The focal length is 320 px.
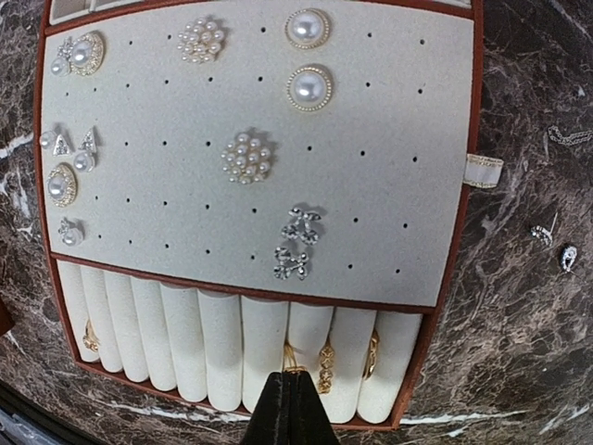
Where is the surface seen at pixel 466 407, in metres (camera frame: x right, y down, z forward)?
(0.094, 0.096, 0.129)

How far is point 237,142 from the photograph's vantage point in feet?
0.273

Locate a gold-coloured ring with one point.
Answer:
(290, 356)

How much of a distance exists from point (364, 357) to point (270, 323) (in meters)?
0.035

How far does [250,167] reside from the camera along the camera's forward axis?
0.082 m

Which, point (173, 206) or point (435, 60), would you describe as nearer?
point (435, 60)

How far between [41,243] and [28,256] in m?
0.019

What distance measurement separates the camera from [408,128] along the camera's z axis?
78 millimetres

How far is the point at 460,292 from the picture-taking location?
113 mm

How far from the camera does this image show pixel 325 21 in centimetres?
7.2

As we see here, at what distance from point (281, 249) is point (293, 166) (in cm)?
2.4

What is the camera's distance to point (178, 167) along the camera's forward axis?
90 millimetres

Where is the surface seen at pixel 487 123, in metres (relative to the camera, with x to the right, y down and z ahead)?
(0.072, -0.036, 0.094)

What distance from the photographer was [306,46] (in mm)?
75

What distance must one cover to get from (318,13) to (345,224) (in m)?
0.059

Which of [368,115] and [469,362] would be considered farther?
[469,362]

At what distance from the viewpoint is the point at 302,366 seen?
0.106m

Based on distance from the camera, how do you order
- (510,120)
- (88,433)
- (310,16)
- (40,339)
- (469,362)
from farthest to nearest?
(88,433) > (40,339) > (469,362) > (510,120) > (310,16)
